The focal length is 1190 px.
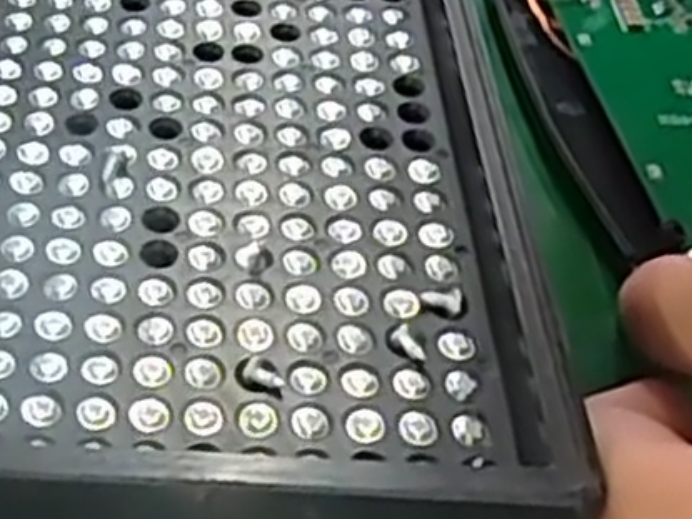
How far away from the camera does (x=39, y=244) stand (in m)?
0.148

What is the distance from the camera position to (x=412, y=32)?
188 millimetres

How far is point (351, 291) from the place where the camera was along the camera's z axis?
0.150 meters

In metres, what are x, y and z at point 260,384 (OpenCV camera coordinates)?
(-0.010, 0.014, 0.138)

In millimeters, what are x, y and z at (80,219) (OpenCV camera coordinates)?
(-34, -5, 152)

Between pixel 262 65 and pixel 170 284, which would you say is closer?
pixel 170 284

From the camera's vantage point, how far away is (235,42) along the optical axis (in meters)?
0.181

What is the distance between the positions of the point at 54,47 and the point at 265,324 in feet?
0.199

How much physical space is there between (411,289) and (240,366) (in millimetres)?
25

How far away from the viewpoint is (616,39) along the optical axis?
0.209 m

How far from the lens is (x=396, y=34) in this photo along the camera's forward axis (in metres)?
0.187

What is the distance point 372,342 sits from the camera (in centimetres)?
14.5

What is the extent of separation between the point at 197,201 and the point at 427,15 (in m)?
0.057

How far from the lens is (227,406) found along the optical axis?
0.136 metres

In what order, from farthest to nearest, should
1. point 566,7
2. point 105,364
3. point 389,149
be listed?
point 566,7 > point 389,149 > point 105,364

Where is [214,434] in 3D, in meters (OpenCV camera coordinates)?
(-0.015, 0.019, 0.133)

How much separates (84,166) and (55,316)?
0.087ft

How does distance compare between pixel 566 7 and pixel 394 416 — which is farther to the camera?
pixel 566 7

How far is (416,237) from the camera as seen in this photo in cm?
15.8

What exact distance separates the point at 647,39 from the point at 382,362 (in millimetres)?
96

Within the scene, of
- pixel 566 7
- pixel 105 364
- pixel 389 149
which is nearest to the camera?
pixel 105 364

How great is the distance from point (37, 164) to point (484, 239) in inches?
2.37

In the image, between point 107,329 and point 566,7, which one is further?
point 566,7
